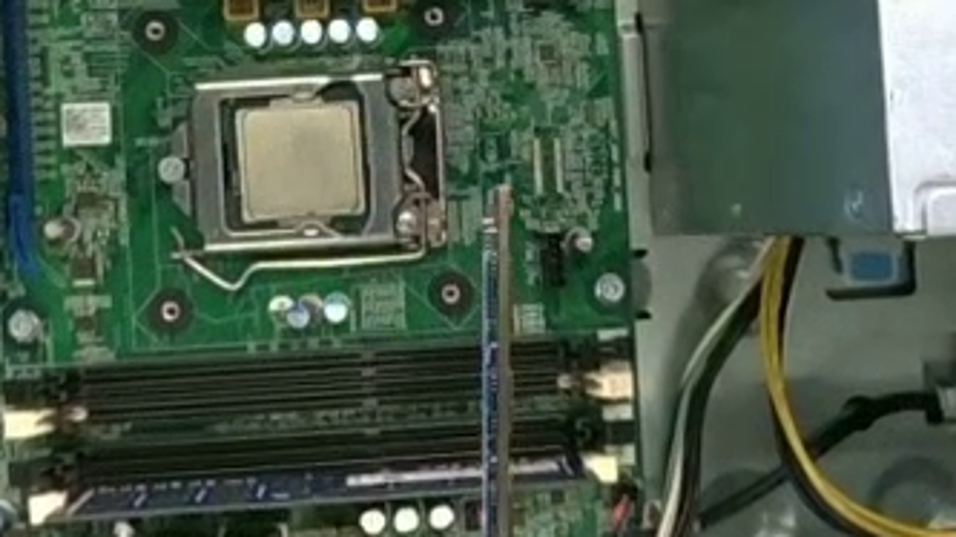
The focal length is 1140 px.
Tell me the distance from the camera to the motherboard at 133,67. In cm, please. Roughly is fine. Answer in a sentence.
The image puts the motherboard at 133,67 at a depth of 30 centimetres.

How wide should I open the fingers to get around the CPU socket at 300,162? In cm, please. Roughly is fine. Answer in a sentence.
The physical width of the CPU socket at 300,162 comes out to 5 centimetres.

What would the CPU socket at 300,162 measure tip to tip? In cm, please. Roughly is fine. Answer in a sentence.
Lengthwise, the CPU socket at 300,162 comes in at around 7 centimetres.

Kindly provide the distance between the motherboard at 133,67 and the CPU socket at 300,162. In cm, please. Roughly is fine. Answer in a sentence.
The direct distance between the motherboard at 133,67 and the CPU socket at 300,162 works out to 5 centimetres.

